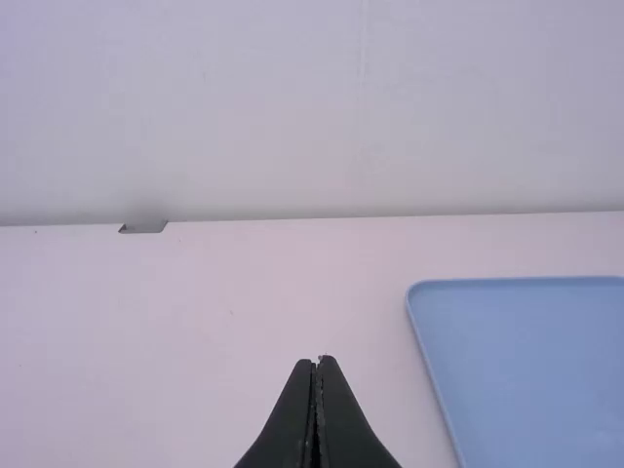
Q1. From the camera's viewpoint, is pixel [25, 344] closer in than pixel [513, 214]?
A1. Yes

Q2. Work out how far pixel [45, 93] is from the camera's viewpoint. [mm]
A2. 507 millimeters

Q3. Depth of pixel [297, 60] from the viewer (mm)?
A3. 490 millimeters

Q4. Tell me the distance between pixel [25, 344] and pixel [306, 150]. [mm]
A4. 397 millimeters

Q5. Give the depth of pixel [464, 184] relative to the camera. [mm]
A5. 579 millimeters

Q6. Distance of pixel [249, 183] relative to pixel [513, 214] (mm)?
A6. 404 millimeters

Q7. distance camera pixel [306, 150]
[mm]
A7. 550 millimeters

